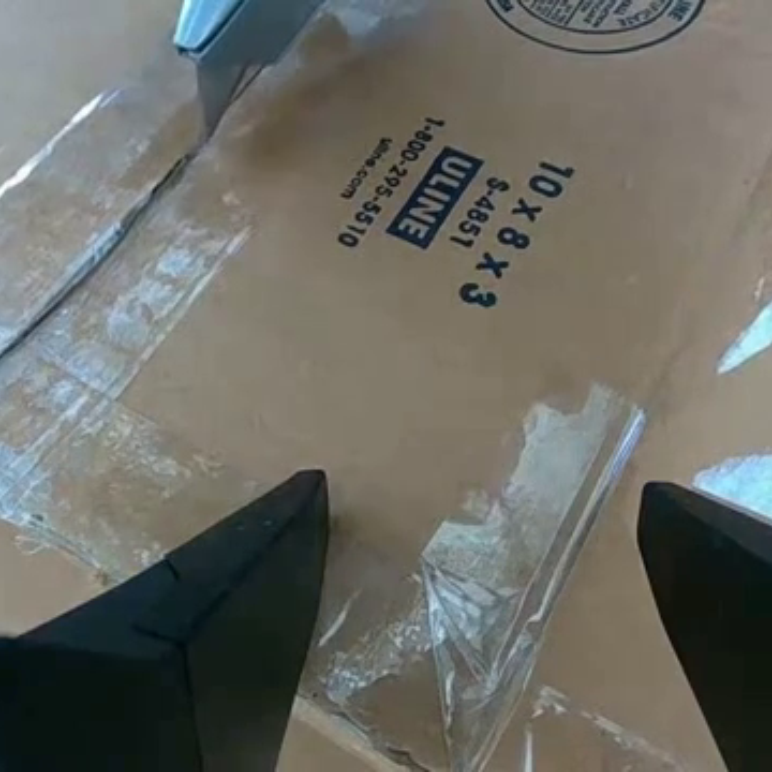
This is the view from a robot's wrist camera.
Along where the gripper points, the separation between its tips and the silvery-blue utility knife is 2.0 inches.
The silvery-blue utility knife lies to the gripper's left.
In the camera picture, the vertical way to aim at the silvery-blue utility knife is up.
